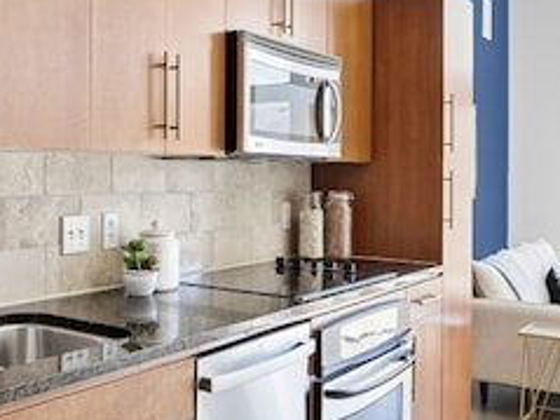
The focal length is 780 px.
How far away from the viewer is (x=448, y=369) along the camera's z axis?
388 cm

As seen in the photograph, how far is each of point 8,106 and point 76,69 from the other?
0.27m

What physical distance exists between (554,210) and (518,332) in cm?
286

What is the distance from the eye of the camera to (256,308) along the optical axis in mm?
2383

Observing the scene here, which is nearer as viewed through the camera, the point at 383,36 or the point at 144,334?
the point at 144,334

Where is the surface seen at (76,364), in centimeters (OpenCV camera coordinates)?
(-43, 33, 162)

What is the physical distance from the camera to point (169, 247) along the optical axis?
8.71ft

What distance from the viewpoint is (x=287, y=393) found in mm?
2387

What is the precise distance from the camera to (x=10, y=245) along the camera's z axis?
221 centimetres

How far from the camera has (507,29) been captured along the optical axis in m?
7.36

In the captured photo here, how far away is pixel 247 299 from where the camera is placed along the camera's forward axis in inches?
100.0

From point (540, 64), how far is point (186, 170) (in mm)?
5096

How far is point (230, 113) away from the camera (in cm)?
262

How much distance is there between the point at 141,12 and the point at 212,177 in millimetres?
1089

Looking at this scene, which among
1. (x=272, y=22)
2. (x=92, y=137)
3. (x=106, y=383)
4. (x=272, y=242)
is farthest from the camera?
(x=272, y=242)

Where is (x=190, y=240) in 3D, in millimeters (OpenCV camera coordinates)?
(-357, 119, 3060)

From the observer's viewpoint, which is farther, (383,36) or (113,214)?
(383,36)

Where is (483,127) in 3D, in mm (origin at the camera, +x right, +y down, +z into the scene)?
(1573, -667, 6672)

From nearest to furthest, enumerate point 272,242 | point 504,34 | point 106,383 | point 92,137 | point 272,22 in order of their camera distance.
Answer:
point 106,383 < point 92,137 < point 272,22 < point 272,242 < point 504,34

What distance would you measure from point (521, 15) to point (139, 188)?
5484 millimetres

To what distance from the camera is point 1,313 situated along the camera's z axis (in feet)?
6.91

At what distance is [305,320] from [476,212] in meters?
4.21

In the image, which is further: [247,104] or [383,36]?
[383,36]
